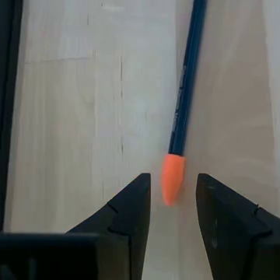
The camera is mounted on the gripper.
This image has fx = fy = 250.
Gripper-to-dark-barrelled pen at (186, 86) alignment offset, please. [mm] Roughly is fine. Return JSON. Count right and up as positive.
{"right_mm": 9, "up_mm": 38}
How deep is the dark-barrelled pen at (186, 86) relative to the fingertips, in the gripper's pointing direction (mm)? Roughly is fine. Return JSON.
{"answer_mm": 41}
